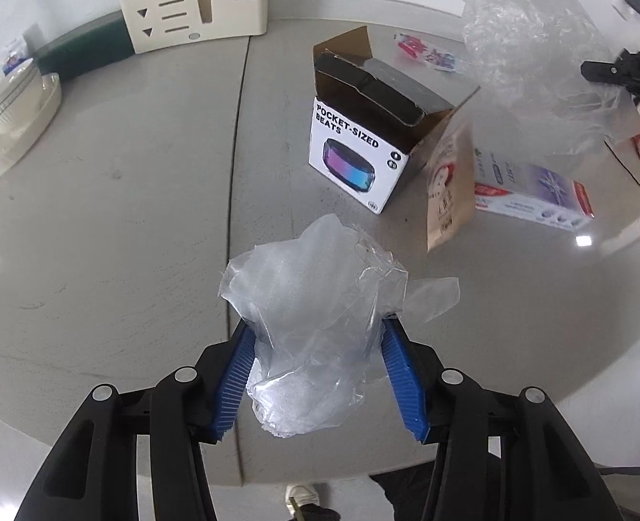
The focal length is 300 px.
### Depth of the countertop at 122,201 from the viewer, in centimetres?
about 21.5 cm

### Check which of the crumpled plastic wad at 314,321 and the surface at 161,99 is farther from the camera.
the surface at 161,99

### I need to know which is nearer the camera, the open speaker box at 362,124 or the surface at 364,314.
the surface at 364,314

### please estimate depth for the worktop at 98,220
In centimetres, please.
about 20.7 cm

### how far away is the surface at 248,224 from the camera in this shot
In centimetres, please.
about 21.9 cm

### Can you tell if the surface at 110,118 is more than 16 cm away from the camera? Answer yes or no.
yes

